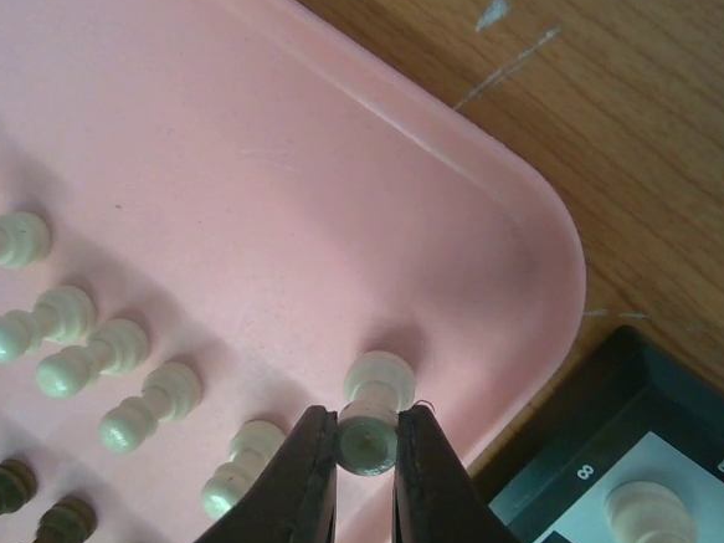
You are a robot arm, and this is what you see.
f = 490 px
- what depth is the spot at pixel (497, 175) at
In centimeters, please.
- Around 10.5 centimeters
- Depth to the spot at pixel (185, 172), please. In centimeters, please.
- Around 12.6 centimeters
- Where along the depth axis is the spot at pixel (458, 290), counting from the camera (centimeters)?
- Around 11.9 centimeters
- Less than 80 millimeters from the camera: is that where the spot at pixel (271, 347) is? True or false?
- False
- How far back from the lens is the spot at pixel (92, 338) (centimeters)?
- Around 13.0 centimeters
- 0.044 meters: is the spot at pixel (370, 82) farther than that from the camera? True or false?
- True
